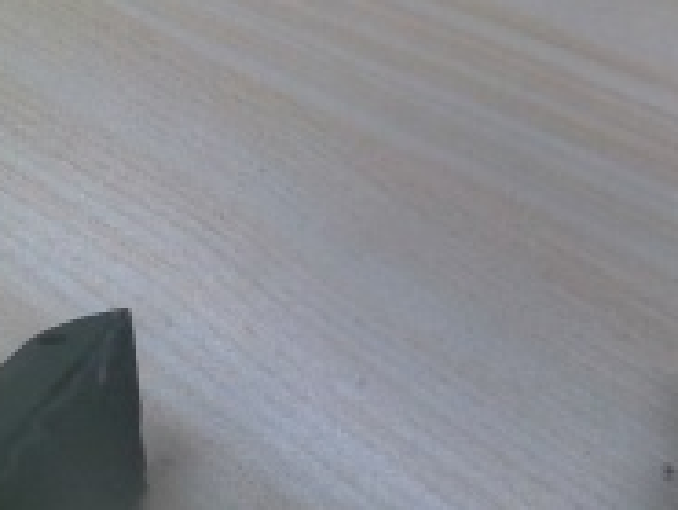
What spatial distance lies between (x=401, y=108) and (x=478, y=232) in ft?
0.090

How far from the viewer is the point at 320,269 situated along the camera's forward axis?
0.118 meters

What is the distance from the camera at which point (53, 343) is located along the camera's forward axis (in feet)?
0.270

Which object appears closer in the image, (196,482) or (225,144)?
(196,482)

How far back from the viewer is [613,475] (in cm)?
10.0

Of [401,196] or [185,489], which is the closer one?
[185,489]

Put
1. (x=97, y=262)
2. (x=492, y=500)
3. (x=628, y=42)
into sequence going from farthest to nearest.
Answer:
(x=628, y=42) > (x=97, y=262) > (x=492, y=500)

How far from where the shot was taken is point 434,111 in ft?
0.438

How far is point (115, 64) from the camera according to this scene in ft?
0.466

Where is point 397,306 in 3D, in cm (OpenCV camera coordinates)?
(0.9, 0.7, 11.4)

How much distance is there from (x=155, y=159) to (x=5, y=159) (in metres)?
0.024

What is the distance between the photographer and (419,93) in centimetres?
13.6

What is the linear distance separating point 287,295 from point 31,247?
40mm

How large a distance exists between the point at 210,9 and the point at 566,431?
9.7 centimetres

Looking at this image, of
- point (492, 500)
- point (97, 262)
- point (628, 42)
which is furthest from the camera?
point (628, 42)

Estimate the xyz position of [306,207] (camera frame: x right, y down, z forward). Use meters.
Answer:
(-0.005, -0.007, 0.124)

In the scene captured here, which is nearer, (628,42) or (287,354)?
(287,354)

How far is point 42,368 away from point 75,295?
0.042 metres

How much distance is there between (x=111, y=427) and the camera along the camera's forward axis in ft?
0.271

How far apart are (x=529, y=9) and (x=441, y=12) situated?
0.016m

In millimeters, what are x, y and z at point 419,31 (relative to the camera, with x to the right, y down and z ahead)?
(14, -40, 144)

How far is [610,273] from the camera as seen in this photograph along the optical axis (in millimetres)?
116

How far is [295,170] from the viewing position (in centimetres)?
12.8
